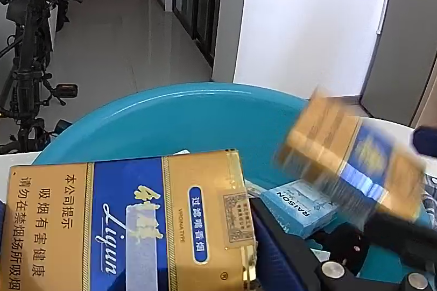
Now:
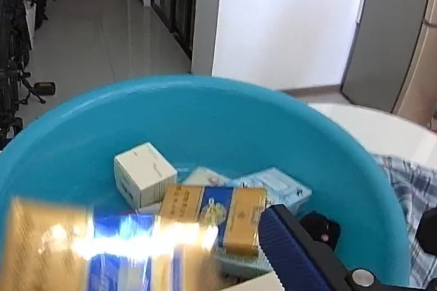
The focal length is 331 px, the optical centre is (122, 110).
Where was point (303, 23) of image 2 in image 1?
[324, 34]
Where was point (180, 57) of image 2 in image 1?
[201, 64]
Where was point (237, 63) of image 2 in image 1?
[257, 72]
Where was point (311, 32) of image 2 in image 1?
[332, 43]
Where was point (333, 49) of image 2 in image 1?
[353, 61]
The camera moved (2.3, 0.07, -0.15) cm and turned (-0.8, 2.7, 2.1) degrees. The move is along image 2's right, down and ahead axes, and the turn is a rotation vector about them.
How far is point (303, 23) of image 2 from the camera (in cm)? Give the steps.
Same point in image 1: (324, 34)
Lens distortion: too large to triangulate
Estimated depth ≈ 152.8 cm
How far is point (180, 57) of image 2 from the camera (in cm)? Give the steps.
Same point in image 1: (201, 64)
Lens distortion: small
With the camera's turn undone = (201, 64) rotated by (0.8, -2.7, -2.1) degrees = (183, 57)
Shift in x = 183 − 180 = 3 px, too small to triangulate
Estimated depth ≈ 230.4 cm
